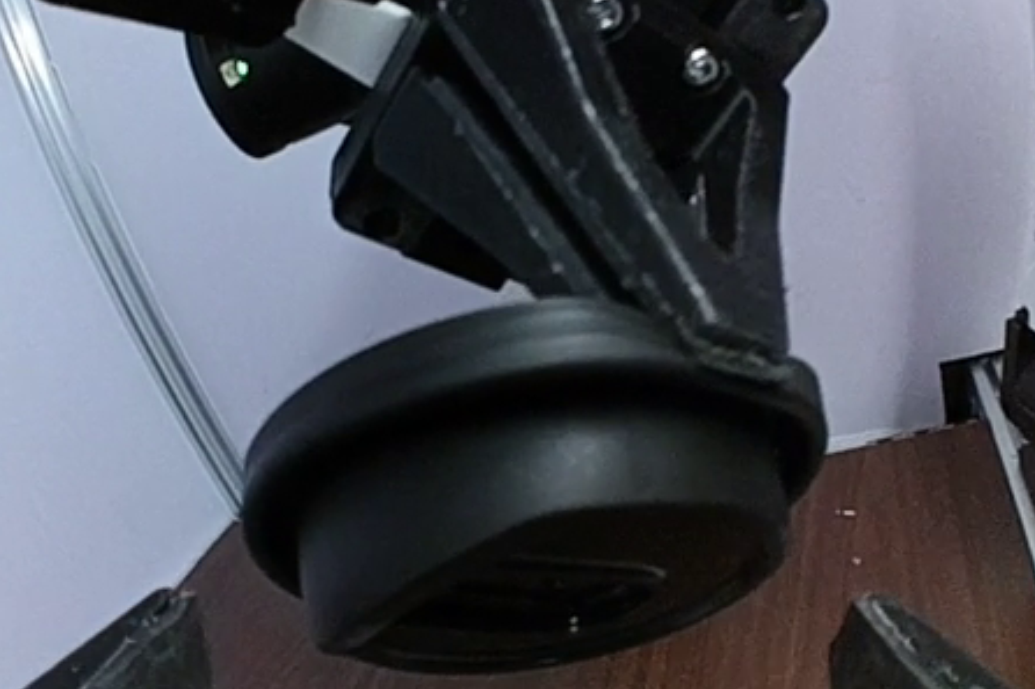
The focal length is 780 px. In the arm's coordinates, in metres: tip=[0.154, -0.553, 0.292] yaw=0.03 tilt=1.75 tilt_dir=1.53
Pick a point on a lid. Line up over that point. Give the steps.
Lid: pixel (530, 476)
Where the gripper would land: (524, 647)
Gap right in the image ≈ 0.013 m
Gap up in the image ≈ -0.010 m (measured parallel to the ground, though from here the point appears above the landing spot)
Image right, in the arm's axes = (cos(yaw), sin(yaw)) = (cos(0.03), sin(0.03)) = (1.000, 0.030)
Image up, in the arm's axes = (-sin(yaw), cos(yaw)) = (-0.030, 1.000)
Move = gap right × image right + gap up × image up = 0.013 × (1.000, 0.030) + (-0.010) × (-0.030, 1.000) = (0.013, -0.010) m
Target = tip + move = (0.154, -0.553) + (0.013, -0.010) = (0.167, -0.563) m
Length of the move = √(0.013² + (-0.010)²) = 0.016 m
Already lined up (within 0.02 m)? 0.016 < 0.02, so yes
